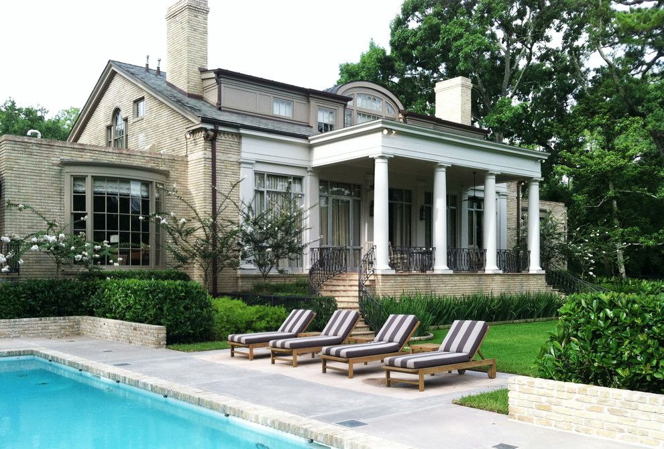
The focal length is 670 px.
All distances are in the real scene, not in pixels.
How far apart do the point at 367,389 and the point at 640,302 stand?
13.9ft

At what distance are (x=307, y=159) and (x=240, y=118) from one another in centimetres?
256

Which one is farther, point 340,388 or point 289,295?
point 289,295

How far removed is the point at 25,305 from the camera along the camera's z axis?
16953 millimetres

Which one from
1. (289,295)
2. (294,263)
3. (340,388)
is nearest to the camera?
(340,388)

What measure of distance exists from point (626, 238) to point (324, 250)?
1781 cm

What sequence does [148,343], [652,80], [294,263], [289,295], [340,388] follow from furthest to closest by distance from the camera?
[652,80] > [294,263] > [289,295] > [148,343] > [340,388]

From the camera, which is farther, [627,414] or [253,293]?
[253,293]

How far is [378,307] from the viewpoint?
1681 cm

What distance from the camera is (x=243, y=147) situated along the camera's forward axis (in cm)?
2031

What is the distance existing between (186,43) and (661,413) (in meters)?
19.9

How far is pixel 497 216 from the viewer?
28969 millimetres

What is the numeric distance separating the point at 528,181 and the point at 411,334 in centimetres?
1545

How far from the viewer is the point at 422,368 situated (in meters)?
9.71

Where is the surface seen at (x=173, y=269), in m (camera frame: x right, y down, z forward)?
(-4.64, 1.33, 19.67)

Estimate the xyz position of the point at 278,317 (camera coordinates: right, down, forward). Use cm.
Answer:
(-132, 228, 1638)

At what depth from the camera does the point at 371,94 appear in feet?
88.1

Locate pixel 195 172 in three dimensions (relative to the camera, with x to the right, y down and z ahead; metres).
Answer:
(-4.08, -1.55, 20.08)

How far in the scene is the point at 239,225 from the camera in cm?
1888

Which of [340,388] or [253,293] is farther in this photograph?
[253,293]

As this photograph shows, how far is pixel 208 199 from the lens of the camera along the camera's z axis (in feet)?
64.6

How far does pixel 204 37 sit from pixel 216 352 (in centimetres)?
1298

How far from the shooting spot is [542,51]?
41.5m
